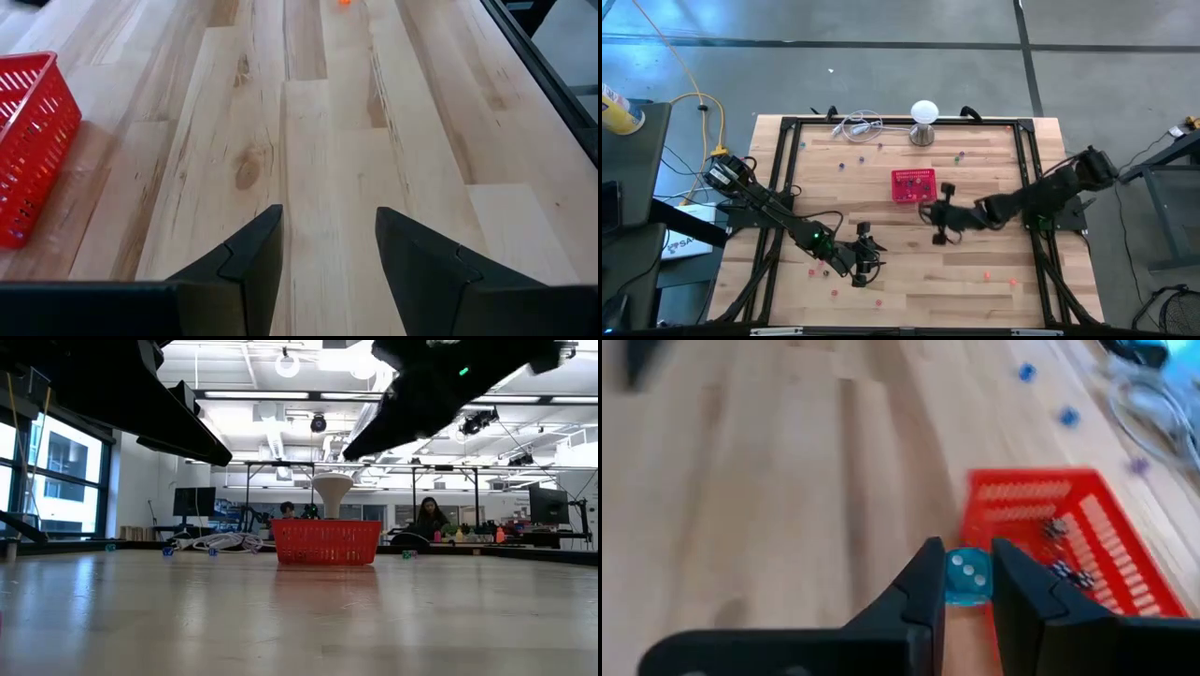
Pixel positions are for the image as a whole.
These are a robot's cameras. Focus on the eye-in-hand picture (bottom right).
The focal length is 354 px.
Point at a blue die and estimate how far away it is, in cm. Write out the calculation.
Pixel: (966, 574)
Opposite edges: (968, 606), (971, 547)
Size in pixels = sqrt((971 - 968)^2 + (606 - 547)^2) = 59 px
Actual size: about 1.6 cm
Distance from the camera = focal length * actual size / size in pixels = 354 * 1.6 / 59 = 9.6 cm
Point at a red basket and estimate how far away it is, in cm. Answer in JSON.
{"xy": [1088, 550], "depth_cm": 26.5}
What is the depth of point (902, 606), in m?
0.06
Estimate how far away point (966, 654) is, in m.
0.21
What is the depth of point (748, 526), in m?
0.22
